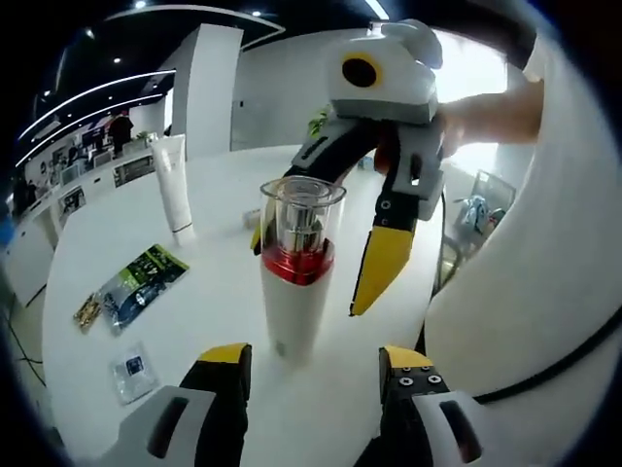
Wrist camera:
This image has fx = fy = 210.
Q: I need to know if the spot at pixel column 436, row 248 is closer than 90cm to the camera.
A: yes
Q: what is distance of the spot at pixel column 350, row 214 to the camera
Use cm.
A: I'd estimate 46.8cm.
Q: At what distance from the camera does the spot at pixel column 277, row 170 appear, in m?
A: Close to 0.717m.
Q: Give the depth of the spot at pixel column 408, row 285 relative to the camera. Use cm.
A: The depth is 29.4cm.
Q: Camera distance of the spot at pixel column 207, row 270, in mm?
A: I'd say 267mm.
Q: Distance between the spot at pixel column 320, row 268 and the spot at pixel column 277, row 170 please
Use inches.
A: About 27.7in, straight-line.
